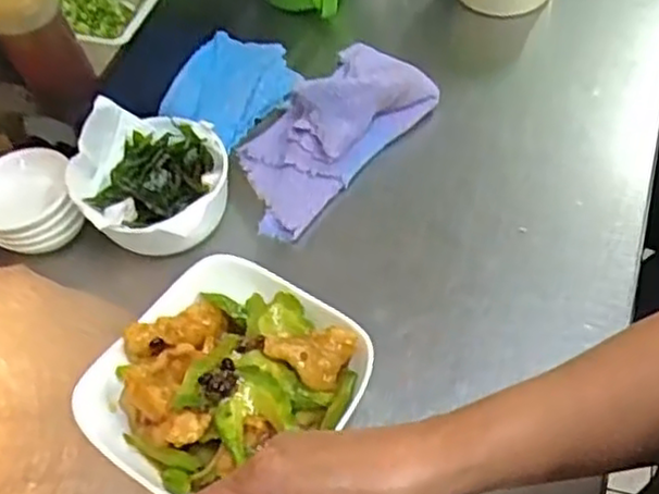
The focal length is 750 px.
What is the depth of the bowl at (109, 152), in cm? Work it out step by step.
Edges: (68, 163), (226, 205)
Physical size ≈ 11.8 cm
Size in pixels = √((226 − 68)² + (205 − 163)²) = 163 px
Distance from the camera = focal length × physical size ÷ size in pixels = 750 × 11.8 ÷ 163 = 54.3 cm
